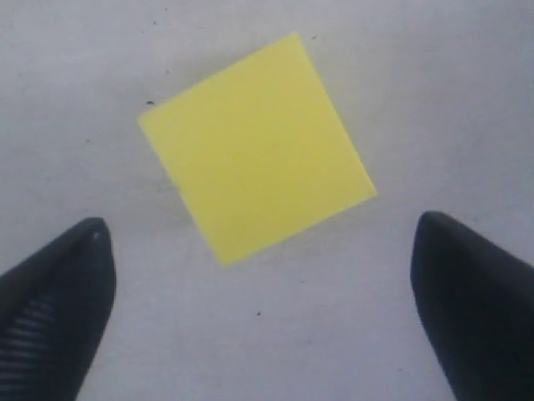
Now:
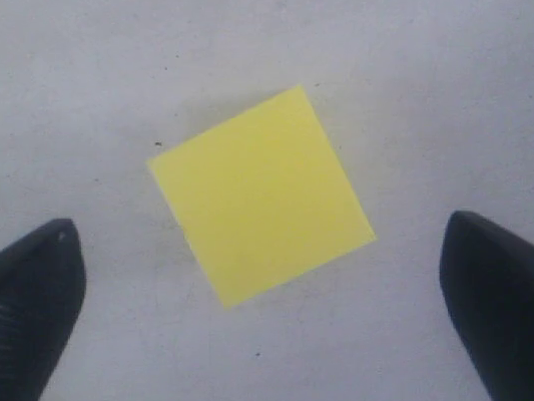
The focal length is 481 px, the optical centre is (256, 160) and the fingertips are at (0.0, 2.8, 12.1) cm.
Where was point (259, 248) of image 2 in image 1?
[255, 205]
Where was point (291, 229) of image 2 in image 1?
[287, 185]
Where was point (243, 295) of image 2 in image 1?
[241, 251]
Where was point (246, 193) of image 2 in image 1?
[241, 150]
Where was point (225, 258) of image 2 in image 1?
[221, 214]
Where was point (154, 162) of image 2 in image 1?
[146, 121]
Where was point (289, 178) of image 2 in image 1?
[285, 133]
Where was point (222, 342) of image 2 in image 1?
[223, 302]
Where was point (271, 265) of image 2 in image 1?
[267, 221]
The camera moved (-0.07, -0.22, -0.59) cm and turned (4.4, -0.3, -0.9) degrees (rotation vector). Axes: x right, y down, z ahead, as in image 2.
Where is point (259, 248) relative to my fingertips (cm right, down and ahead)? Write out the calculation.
In image 1: (255, 205)
Lens distortion: small
With the camera's turn undone = (255, 205) rotated by (-4.4, 0.3, 0.9) degrees = (257, 243)
Parallax in y = 243 − 248 = -5 px, too small to triangulate
Estimated depth ≈ 16.8 cm
Right of the camera = (x − centre x) × depth ÷ focal length = (259 − 256) × 16.8 ÷ 481 = 0.1 cm
Down from the camera = (y − centre y) × depth ÷ focal length = (248 − 160) × 16.8 ÷ 481 = 3.1 cm
Offset = (right, down, depth) − fingertips = (0.1, 3.1, 16.8) − (0.0, 2.8, 12.1) = (0.1, 0.3, 4.7) cm
Between the fingers? no
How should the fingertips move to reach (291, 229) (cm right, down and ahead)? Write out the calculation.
In image 1: (287, 185)
Lens distortion: small
With the camera's turn undone = (287, 185) rotated by (-4.4, 0.3, 0.9) degrees = (289, 223)
Parallax in y = 223 − 229 = -6 px, too small to triangulate
Estimated depth ≈ 16.7 cm
Right of the camera = (x − centre x) × depth ÷ focal length = (291 − 256) × 16.7 ÷ 481 = 1.2 cm
Down from the camera = (y − centre y) × depth ÷ focal length = (229 − 160) × 16.7 ÷ 481 = 2.4 cm
Offset = (right, down, depth) − fingertips = (1.2, 2.4, 16.7) − (0.0, 2.8, 12.1) = (1.2, -0.4, 4.6) cm
Between the fingers? no
